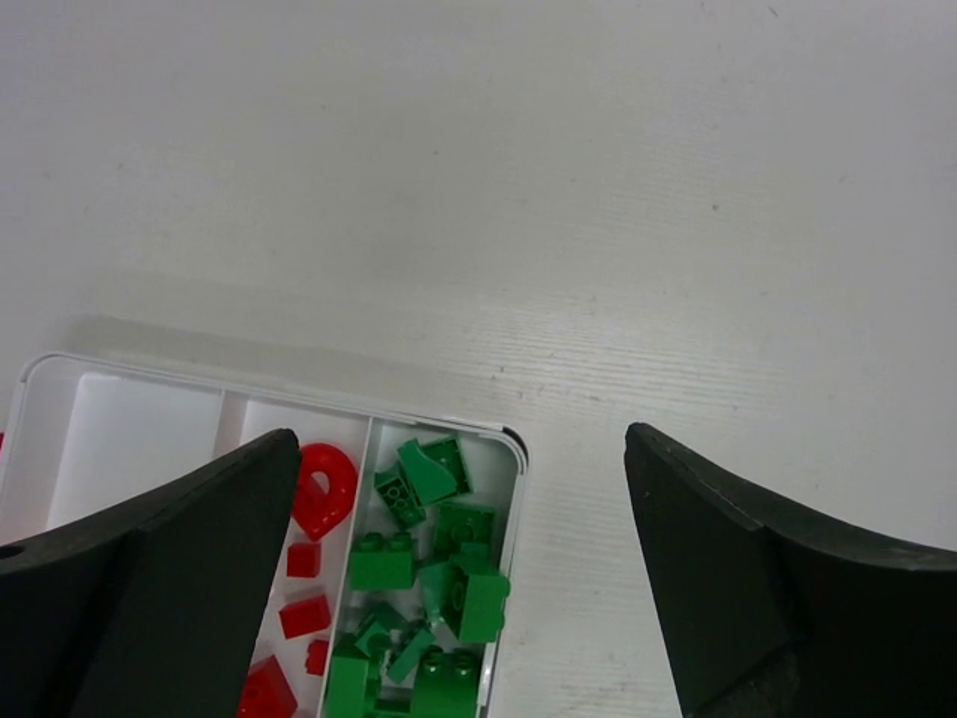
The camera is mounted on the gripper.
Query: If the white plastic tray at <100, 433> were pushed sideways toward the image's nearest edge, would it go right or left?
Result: left
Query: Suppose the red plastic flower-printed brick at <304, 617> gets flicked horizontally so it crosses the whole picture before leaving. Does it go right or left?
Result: right
